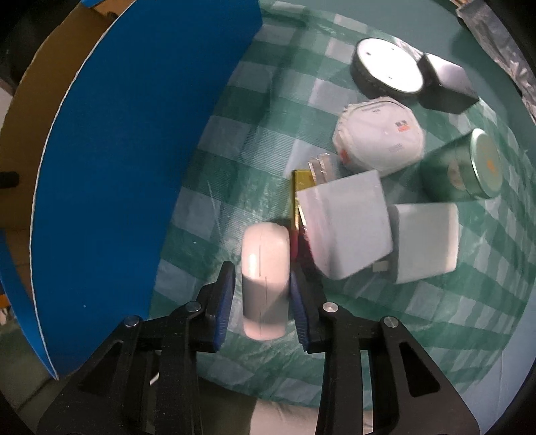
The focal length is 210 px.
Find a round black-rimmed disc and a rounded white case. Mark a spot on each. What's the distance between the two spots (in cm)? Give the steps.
Round black-rimmed disc: at (387, 67), depth ≈ 10.0 cm
Rounded white case: at (266, 278), depth ≈ 9.8 cm
Gap across the image ≈ 16.8 cm
Depth gap = 10.0 - 9.8 = 0.2 cm
Straight-line distance = √(gap across the image² + depth gap²) = √(16.8² + 0.2²) = 16.8 cm
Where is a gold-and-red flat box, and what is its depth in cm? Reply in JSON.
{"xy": [303, 179], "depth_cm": 11.5}
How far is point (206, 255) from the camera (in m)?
0.12
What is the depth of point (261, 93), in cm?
11.8
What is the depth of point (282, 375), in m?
0.12
